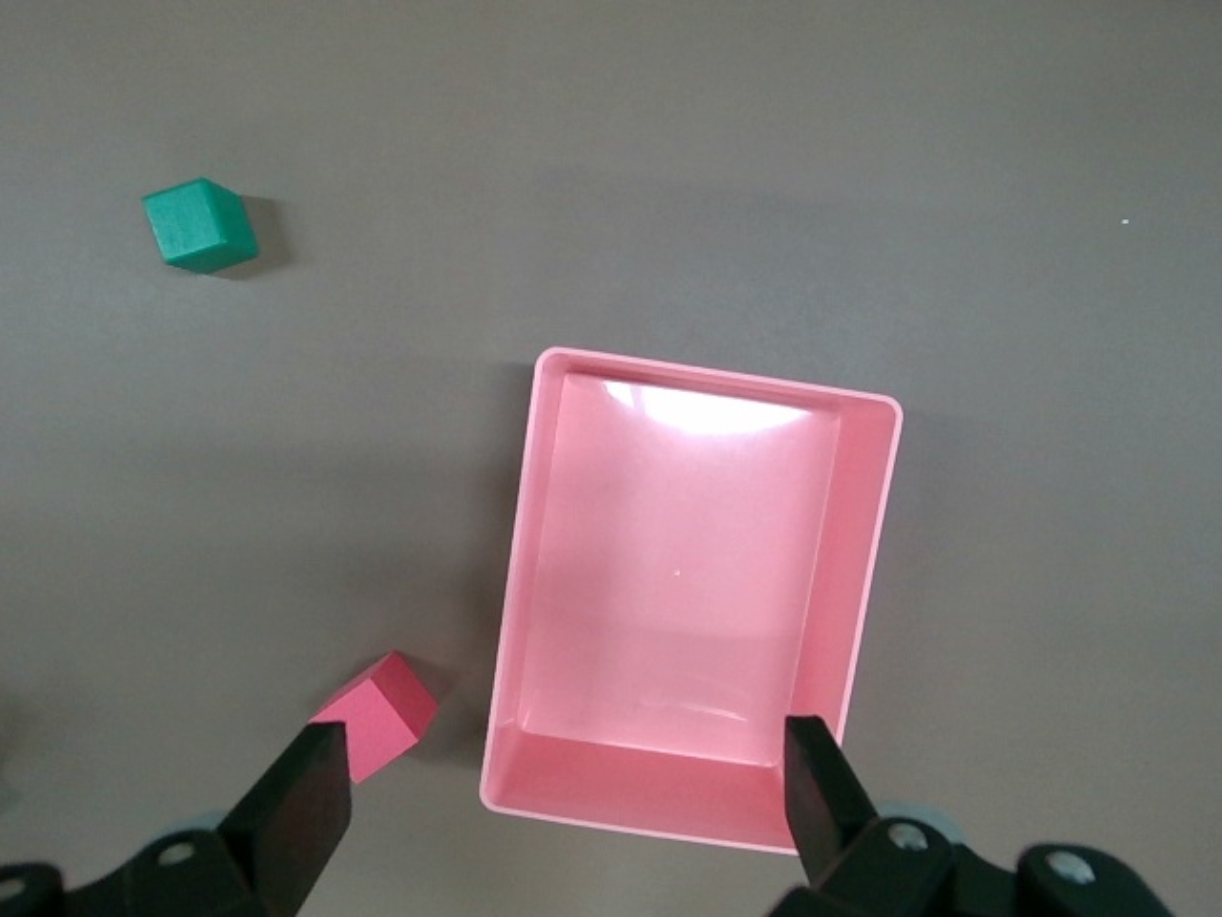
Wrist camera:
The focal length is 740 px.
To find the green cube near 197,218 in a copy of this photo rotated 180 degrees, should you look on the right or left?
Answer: right
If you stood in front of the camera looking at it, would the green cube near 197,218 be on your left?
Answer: no
